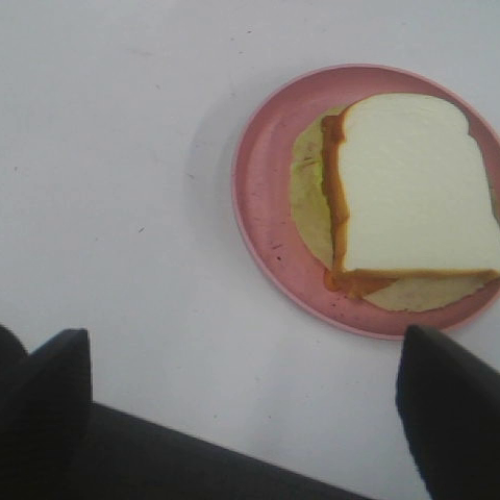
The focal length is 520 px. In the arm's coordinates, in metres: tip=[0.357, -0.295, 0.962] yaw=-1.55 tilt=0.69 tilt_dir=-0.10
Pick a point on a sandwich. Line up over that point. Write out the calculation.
Sandwich: at (414, 186)
Spot straight below the gripper: (200, 387)
Offset right in the picture: about 0.131 m
Offset up in the picture: about 0.122 m
Picture right, in the arm's axes = (cos(yaw), sin(yaw)) = (cos(-1.55), sin(-1.55)) = (0.021, -1.000)
Picture up, in the arm's axes = (-sin(yaw), cos(yaw)) = (1.000, 0.021)
Move = offset right * picture right + offset up * picture up = 0.131 * (0.021, -1.000) + 0.122 * (1.000, 0.021) = (0.125, -0.128) m
Target = tip + move = (0.357, -0.295) + (0.125, -0.128) = (0.482, -0.423) m
Distance to move = sqrt(0.125^2 + (-0.128)^2) = 0.179 m
Already lined up (within 0.02 m)? 0.179 >= 0.02, so no
